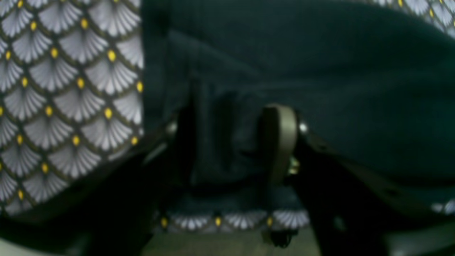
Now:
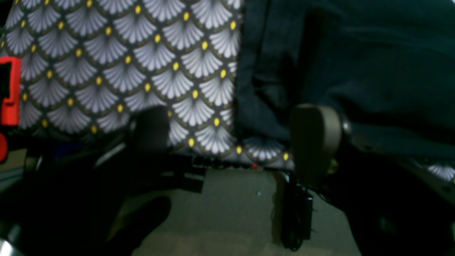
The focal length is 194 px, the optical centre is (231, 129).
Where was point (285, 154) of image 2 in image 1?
[217, 219]
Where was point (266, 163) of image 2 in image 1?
[197, 232]
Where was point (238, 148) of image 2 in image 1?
[163, 220]
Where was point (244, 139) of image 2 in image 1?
[167, 211]
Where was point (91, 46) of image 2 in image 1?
out of view
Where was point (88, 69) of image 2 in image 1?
out of view
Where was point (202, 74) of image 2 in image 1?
[110, 145]
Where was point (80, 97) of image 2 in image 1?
out of view
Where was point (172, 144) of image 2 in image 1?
hidden
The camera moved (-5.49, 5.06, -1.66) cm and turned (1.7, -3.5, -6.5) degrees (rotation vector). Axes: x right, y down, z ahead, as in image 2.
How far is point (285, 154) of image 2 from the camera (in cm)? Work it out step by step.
Same point in image 1: (217, 219)
Lens distortion: small
Corrected for the turn = (217, 219) rotated by (-1.7, 3.5, 6.5) degrees = (218, 224)
Disparity in y = 224 - 154 = 70 px
Pixels from centre = 224 - 129 = 95 px
Depth = (focal length * move down - pixels from centre * move ahead) / disparity = (194 * 5.06 - 95 * (-1.66)) / 70 = (981.64 - (-157.7)) / 70 = 1139.34 / 70 = 16.3 cm
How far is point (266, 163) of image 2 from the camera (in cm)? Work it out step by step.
Same point in image 1: (197, 232)
Lens distortion: small
Corrected for the turn = (197, 232) rotated by (-1.7, 3.5, 6.5) degrees = (197, 234)
Disparity in y = 234 - 163 = 71 px
Pixels from centre = 234 - 129 = 105 px
Depth = (focal length * move down - pixels from centre * move ahead) / disparity = (194 * 5.06 - 105 * (-1.66)) / 71 = (981.64 - (-174.3)) / 71 = 1155.94 / 71 = 16.3 cm
